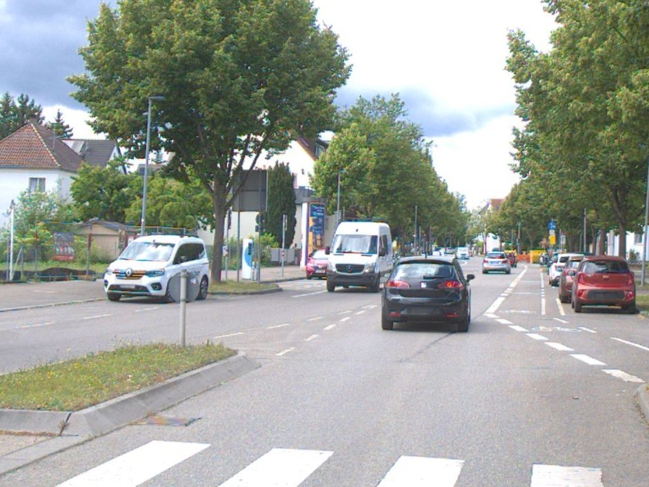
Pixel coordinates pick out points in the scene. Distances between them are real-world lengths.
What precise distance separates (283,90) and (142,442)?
31.7 metres

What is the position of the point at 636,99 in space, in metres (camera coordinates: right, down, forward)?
(7.98, -3.51, 28.26)

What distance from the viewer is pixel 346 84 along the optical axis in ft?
128

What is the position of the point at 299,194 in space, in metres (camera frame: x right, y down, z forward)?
(-1.74, -3.33, 78.86)

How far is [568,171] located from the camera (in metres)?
49.2

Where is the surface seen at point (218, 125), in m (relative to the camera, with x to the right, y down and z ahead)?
(-3.96, -4.18, 41.68)

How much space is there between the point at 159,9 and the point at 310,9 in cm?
525

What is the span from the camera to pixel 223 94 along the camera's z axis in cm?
3641

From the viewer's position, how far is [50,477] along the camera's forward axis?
7488 mm

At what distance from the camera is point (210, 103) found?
36114mm

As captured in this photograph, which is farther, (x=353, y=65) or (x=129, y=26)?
(x=353, y=65)

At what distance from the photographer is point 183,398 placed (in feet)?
36.9

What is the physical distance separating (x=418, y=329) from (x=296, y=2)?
63.5 ft

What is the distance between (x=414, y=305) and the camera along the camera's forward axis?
2101 centimetres

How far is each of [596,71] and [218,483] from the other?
2496 cm

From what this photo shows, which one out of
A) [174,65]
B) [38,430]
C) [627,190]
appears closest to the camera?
[38,430]

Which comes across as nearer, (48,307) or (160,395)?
(160,395)

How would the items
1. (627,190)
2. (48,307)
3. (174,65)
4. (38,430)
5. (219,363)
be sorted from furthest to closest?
(627,190)
(174,65)
(48,307)
(219,363)
(38,430)

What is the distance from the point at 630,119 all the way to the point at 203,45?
1395 cm

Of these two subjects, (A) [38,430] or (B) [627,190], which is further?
(B) [627,190]

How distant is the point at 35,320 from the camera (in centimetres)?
2393

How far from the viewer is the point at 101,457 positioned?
819cm

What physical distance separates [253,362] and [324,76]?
26.1 meters
